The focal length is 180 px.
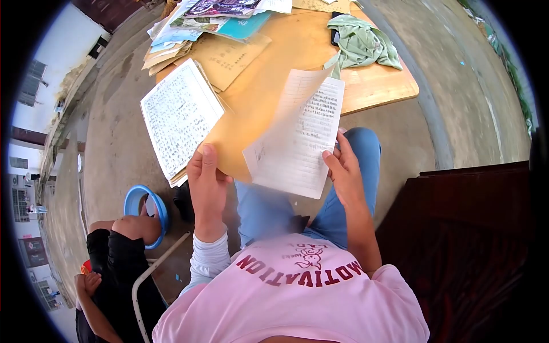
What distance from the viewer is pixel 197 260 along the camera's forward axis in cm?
28.9

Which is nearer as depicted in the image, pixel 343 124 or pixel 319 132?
pixel 319 132

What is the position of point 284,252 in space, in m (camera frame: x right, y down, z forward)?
(0.015, 0.133, 0.269)

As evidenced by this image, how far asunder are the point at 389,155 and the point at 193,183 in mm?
937

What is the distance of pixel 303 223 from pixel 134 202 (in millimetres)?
992

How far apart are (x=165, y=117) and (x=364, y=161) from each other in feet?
1.572

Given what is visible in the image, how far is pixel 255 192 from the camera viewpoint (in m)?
0.445

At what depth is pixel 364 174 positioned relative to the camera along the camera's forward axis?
370 millimetres

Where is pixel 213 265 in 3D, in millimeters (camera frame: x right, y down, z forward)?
(-120, 180, 288)

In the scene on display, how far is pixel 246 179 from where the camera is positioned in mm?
267

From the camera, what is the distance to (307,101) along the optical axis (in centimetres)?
31.6

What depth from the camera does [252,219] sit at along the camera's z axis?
0.464 m

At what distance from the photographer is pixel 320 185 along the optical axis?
32.6cm

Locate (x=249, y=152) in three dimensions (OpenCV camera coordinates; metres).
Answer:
(-0.031, -0.024, 0.210)

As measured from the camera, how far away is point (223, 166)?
0.242 meters

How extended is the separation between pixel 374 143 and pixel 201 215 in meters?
0.404

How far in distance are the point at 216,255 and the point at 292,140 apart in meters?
0.259

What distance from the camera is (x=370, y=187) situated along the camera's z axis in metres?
0.380

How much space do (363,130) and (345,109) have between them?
0.102 meters
